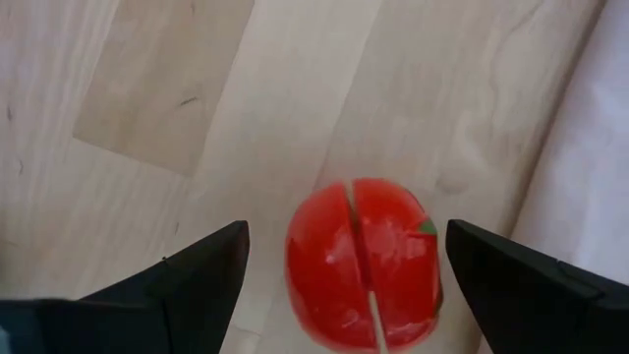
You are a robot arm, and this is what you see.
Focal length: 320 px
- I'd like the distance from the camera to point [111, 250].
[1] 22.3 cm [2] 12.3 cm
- [2]
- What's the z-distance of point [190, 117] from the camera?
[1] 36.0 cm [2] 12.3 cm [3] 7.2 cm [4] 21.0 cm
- [2]
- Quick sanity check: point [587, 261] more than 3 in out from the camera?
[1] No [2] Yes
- [2]
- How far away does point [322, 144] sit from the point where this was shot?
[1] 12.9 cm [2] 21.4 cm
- [1]
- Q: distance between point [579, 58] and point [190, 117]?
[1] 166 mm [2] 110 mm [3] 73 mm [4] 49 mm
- [1]
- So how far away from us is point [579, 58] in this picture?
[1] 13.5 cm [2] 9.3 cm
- [1]
